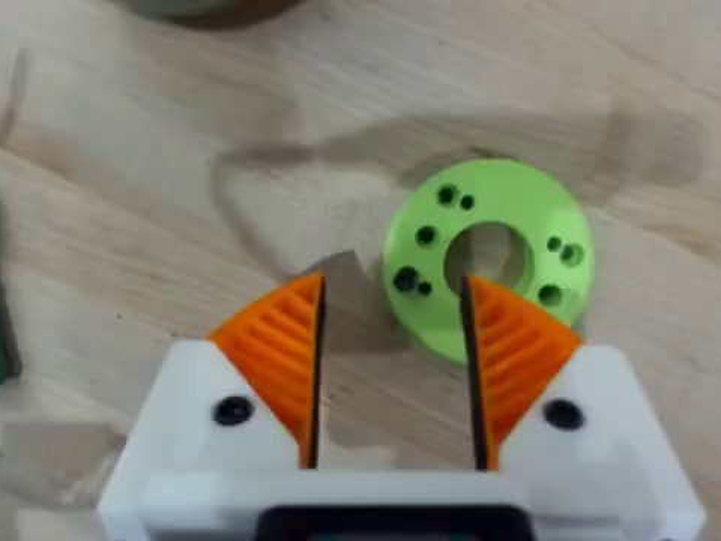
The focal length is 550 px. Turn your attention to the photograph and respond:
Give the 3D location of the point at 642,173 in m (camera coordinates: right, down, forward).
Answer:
(0.125, -0.043, 0.238)

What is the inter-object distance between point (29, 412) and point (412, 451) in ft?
0.614

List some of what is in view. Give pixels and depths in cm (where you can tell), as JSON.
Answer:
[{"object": "desk", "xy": [711, 361], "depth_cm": 24.8}, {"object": "single green ring", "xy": [488, 259]}]

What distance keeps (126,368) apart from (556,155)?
0.223m

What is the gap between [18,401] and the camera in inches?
10.84

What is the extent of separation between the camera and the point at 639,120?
0.770 ft

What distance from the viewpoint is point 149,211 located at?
25.6 centimetres

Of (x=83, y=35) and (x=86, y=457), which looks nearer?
(x=83, y=35)

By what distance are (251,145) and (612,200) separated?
6.43 inches

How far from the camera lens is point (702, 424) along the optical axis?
0.830 ft

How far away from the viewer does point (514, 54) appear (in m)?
0.235

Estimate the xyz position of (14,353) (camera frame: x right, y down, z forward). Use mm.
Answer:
(-166, 40, 272)

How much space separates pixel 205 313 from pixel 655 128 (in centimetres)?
22.0

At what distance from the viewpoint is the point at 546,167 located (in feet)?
0.789

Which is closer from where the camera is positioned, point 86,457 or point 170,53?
point 170,53

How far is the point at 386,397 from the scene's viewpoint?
26.2cm

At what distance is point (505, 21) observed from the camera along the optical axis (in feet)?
0.764
